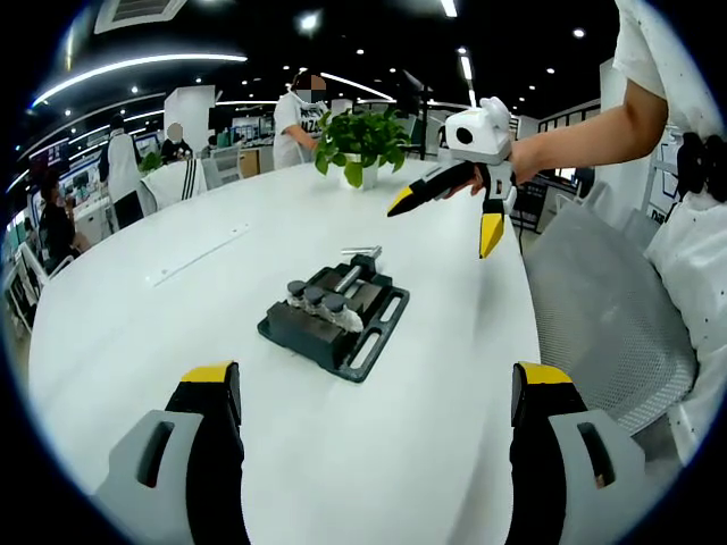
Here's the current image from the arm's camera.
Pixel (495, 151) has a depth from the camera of 0.234 m.
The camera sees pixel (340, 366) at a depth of 0.215 m.
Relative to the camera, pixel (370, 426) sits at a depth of 0.168 m.
